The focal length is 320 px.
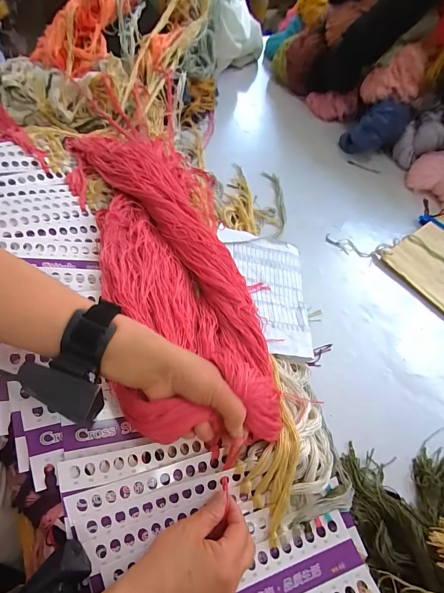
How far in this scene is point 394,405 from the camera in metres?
0.44

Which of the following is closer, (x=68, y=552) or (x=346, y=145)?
(x=68, y=552)

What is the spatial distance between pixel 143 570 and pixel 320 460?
0.21 metres

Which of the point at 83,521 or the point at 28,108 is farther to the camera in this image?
the point at 28,108

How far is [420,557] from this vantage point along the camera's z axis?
29.6 cm

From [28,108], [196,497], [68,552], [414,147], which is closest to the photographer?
[68,552]

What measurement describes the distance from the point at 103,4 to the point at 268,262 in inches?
22.67

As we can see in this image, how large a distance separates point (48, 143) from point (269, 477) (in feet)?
1.93

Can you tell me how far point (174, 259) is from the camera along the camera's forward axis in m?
0.42

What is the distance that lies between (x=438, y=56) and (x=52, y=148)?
67.4 cm

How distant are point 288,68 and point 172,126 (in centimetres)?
34.1

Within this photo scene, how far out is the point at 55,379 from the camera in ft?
0.80

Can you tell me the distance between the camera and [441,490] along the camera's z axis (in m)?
0.37

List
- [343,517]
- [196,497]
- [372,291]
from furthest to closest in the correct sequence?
[372,291]
[343,517]
[196,497]

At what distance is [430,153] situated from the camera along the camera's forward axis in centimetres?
72.2

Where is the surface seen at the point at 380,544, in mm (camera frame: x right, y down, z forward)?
(166, 268, 310)

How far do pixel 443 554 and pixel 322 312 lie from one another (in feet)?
1.04

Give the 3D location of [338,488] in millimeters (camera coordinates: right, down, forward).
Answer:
(123, 211, 320)

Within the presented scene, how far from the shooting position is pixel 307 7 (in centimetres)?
89.6

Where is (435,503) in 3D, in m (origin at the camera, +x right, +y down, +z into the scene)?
(0.242, 0.245, 0.354)

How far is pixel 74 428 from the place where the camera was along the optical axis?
272 millimetres

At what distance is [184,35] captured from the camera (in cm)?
70.8
